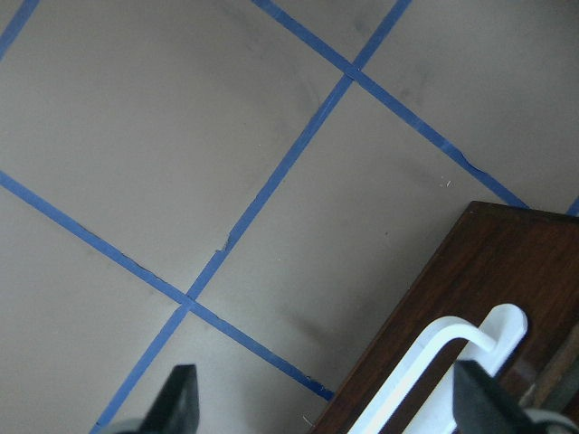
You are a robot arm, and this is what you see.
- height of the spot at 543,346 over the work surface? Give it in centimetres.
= 18.5
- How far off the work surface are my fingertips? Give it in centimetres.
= 21.2
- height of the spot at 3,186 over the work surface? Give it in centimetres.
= 0.0
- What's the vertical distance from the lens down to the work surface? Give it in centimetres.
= 36.2
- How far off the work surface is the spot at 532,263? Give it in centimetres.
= 13.8
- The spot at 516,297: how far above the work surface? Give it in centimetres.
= 14.5
